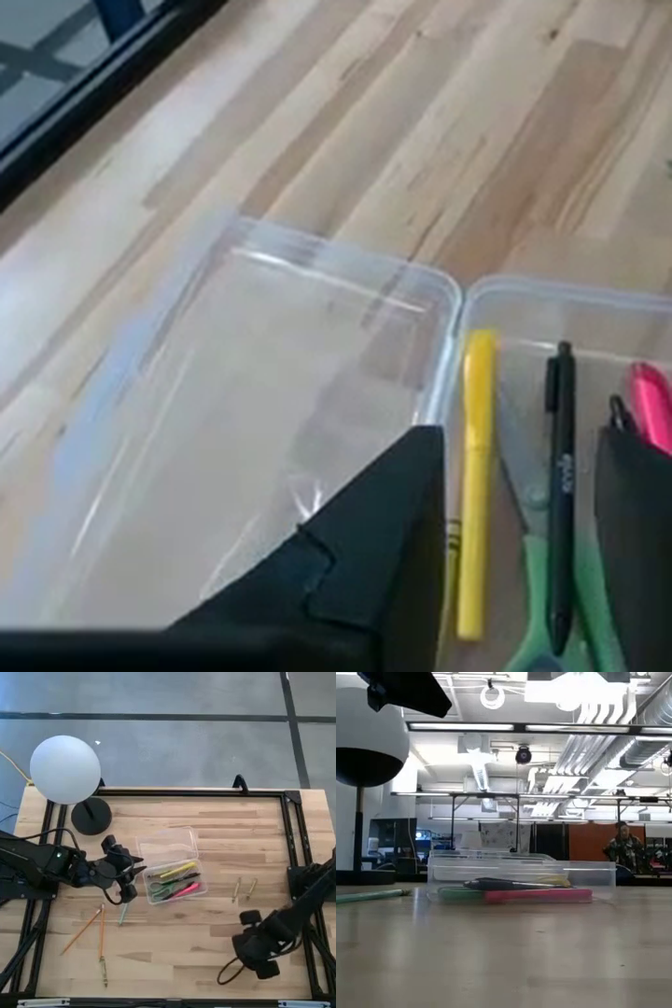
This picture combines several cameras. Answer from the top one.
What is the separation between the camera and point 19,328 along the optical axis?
470mm

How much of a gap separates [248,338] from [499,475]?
15.1cm

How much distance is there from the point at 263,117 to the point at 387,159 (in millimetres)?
94

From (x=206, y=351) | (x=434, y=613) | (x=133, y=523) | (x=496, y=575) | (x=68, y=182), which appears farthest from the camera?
(x=68, y=182)

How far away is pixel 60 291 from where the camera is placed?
0.482m

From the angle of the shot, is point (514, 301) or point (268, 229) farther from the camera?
point (268, 229)

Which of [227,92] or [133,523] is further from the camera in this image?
[227,92]

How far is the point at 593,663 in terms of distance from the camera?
1.026 ft

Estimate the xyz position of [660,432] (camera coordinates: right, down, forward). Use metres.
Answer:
(0.143, 0.042, 0.354)

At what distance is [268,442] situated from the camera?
15.85 inches

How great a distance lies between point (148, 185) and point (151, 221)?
33 millimetres

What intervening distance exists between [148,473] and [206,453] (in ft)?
0.088

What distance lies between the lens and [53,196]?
0.532 m

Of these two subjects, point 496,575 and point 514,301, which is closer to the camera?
point 496,575

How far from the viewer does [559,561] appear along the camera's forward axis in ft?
1.079

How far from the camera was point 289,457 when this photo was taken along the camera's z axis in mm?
396

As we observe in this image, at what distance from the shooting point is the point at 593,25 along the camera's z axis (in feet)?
1.874

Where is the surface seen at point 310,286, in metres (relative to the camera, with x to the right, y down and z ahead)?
(-0.012, -0.026, 0.458)

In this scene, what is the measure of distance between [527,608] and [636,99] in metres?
0.340

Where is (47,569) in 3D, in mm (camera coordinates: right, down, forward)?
(-122, 101, 383)

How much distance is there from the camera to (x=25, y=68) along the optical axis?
2359 mm

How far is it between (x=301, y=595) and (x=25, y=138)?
1.748 feet

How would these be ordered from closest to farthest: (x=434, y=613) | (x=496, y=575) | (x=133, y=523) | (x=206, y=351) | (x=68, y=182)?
(x=434, y=613) → (x=496, y=575) → (x=133, y=523) → (x=206, y=351) → (x=68, y=182)
